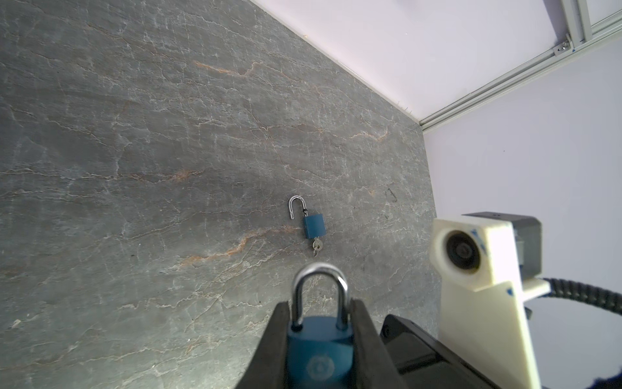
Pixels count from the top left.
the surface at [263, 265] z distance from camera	31.4 centimetres.
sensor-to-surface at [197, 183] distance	28.8 centimetres.
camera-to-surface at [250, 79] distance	38.2 centimetres.
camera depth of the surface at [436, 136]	76.5 centimetres.
